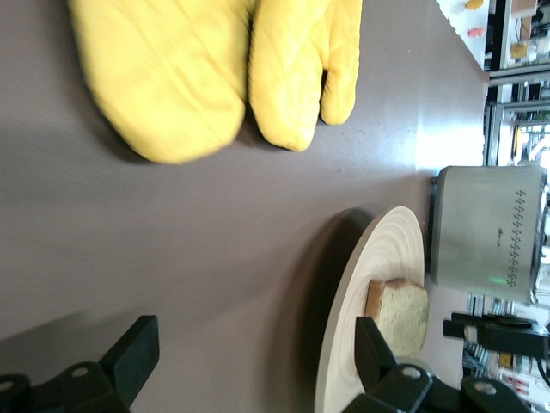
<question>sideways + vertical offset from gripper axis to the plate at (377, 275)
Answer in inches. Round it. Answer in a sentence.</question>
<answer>The alignment correction needed for the plate at (377, 275) in the gripper frame is 5 in right and 1 in down.</answer>
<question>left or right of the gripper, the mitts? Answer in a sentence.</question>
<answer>Measured against the claw, the mitts lie left.</answer>
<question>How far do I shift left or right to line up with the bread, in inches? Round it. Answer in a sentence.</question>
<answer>Centering the tool tip on the bread calls for a sideways translation of 6 in right.</answer>
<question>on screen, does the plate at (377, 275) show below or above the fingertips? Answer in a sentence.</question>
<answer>In the image, the plate at (377, 275) is above the fingertips.</answer>
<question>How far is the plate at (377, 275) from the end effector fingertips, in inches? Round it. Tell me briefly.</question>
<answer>Distance from the fingertips to the plate: 9 in.</answer>
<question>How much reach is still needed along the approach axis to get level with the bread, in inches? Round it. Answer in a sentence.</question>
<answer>Along the tool axis, the bread sits beyond the tool tip by 9 in.</answer>
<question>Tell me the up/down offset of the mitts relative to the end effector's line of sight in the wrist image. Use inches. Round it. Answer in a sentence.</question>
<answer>The vertical component of the mitts's offset from the gripper axis, in the wrist image, is 5 in up.</answer>
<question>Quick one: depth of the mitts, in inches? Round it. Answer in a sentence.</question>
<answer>The range from the camera to the mitts is 7 in.</answer>
